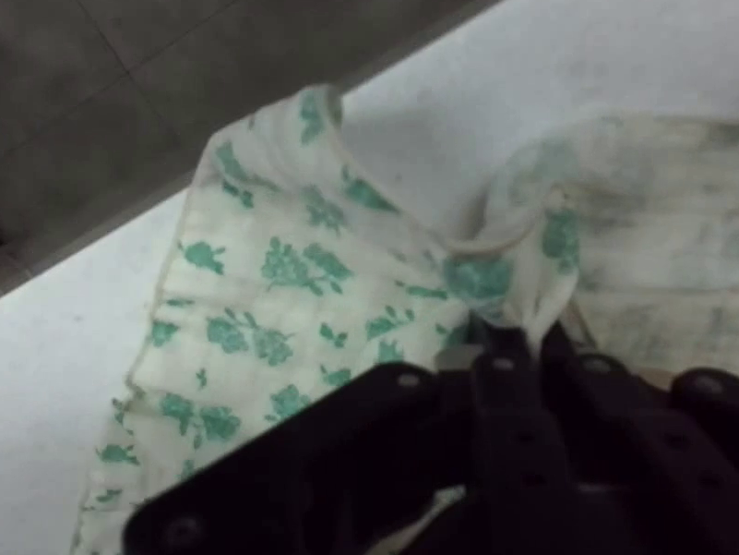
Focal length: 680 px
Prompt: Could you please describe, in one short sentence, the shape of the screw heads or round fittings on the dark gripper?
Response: They are round.

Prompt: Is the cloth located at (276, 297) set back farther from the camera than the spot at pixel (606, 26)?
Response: Yes

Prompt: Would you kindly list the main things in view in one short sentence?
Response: The photo shows a patterned cloth, a white surface, a dark gripper and a grey tiled floor.

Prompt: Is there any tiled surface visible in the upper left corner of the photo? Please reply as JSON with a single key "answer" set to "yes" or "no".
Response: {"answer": "yes"}

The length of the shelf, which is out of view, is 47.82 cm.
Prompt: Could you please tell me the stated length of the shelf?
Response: 47.82 cm

